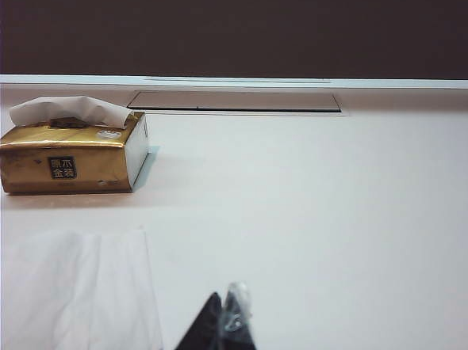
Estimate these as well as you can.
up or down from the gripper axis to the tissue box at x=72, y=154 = Down
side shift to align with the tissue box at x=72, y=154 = Left 191 millimetres
